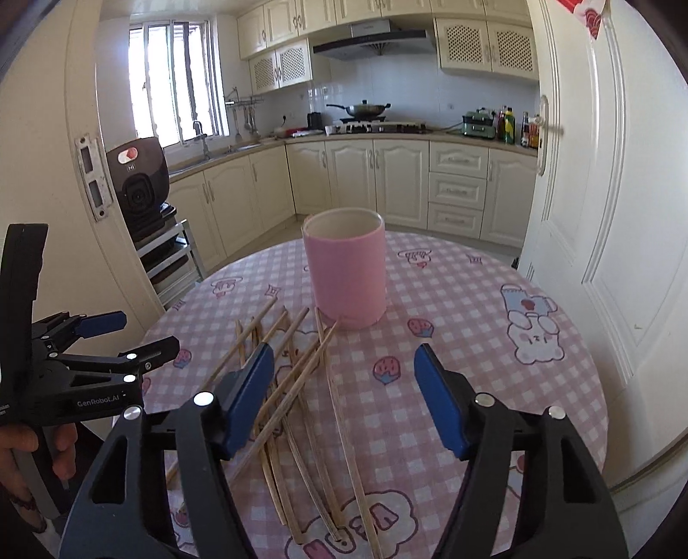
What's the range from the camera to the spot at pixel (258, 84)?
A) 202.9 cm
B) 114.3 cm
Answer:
A) 202.9 cm
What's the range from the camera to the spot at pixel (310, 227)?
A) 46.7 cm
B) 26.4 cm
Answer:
B) 26.4 cm
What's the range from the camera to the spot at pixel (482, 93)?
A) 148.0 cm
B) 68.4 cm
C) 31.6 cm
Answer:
A) 148.0 cm
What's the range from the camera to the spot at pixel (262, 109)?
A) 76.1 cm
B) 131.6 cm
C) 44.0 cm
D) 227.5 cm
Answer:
D) 227.5 cm
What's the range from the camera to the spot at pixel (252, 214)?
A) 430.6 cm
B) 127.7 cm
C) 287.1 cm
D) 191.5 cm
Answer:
D) 191.5 cm
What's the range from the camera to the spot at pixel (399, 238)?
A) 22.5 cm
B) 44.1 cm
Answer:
B) 44.1 cm
